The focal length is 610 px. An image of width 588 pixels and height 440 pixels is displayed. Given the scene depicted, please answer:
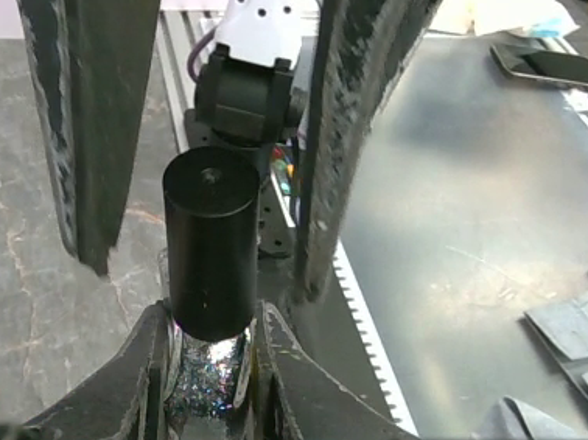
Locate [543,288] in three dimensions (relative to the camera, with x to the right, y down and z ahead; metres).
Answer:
(0.226, 0.063, 0.583)

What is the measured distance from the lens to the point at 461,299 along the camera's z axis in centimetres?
55.2

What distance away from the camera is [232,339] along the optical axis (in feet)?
0.363

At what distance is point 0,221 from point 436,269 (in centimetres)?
38.8

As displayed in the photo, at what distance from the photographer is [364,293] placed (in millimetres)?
532

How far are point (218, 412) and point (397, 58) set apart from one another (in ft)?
0.238

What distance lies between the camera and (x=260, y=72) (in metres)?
0.468

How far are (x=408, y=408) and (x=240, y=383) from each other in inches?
15.08

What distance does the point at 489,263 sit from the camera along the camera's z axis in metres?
0.590

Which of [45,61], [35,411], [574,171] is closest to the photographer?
[45,61]

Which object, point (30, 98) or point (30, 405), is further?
point (30, 98)

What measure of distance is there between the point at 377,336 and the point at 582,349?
0.562ft

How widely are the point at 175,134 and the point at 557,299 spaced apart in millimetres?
396

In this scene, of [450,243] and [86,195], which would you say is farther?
[450,243]

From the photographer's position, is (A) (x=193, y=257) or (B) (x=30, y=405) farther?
(B) (x=30, y=405)

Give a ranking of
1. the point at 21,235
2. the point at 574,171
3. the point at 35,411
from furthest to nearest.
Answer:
the point at 574,171, the point at 21,235, the point at 35,411

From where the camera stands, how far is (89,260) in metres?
0.100

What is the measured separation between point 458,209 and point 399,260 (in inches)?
4.21

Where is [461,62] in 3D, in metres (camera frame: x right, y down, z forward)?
(0.215, -0.204, 0.830)

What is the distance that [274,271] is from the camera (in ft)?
1.719

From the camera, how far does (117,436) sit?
0.072 m

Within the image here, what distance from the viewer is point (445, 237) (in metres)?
0.600

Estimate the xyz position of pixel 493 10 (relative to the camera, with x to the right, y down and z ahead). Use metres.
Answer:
(0.269, -0.285, 0.872)
